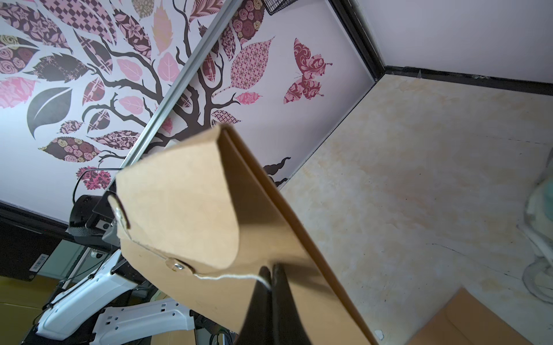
> is point (186, 17) nearer to camera compared to point (436, 160)
Yes or no?
no
> Tell me how far it is between point (431, 135) and point (355, 119). Report lengths in millimetres. A rough figure will do. Number only.
220
> Please compare point (56, 234) and point (79, 103) and say which is nearer to the camera.
point (79, 103)
> What is the true 3D distance from point (79, 103) to point (436, 160), in millimetres? A rough figure will do. Number only.
854
> Find the distance between point (431, 135) and the camera. Report lengths in millimetres. A rough figure will do. Number only.
420
